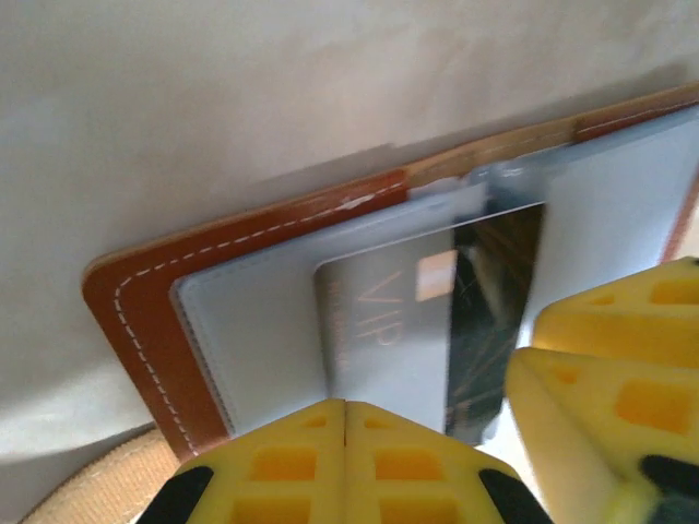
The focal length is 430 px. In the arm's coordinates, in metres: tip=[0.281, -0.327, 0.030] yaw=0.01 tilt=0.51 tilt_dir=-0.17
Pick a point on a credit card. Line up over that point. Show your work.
Credit card: at (382, 329)
Where the gripper would land: (331, 400)
Gap right in the picture ~ 0.012 m
Gap up in the picture ~ 0.017 m
Picture right, in the arm's axes = (cos(yaw), sin(yaw)) = (cos(0.01), sin(0.01)) = (1.000, 0.010)
Picture up, in the arm's axes = (-sin(yaw), cos(yaw)) = (-0.010, 1.000)
Move = gap right * picture right + gap up * picture up = 0.012 * (1.000, 0.010) + 0.017 * (-0.010, 1.000) = (0.012, 0.017) m
Goal = tip + move = (0.281, -0.327) + (0.012, 0.017) = (0.293, -0.310) m
Distance to move = sqrt(0.012**2 + 0.017**2) = 0.021 m
Lined up before the move (within 0.02 m)? 0.021 >= 0.02, so no
